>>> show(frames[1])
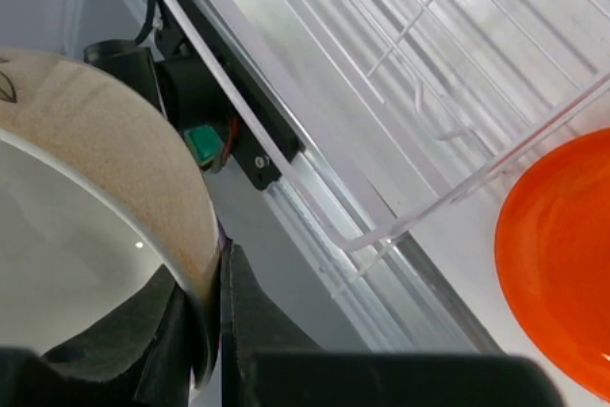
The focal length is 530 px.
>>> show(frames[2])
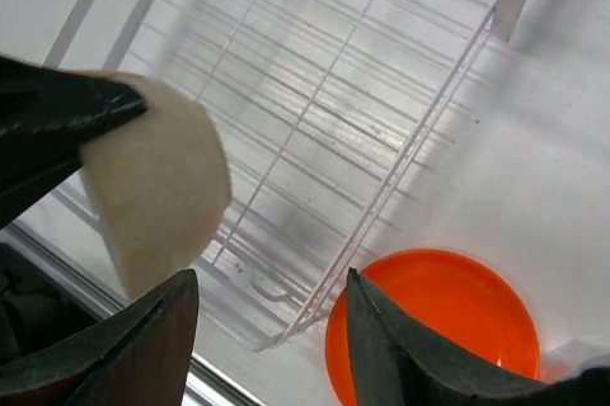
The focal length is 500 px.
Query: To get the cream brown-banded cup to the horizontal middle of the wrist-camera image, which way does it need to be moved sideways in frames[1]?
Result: right
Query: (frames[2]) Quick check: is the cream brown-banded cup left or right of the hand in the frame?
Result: left
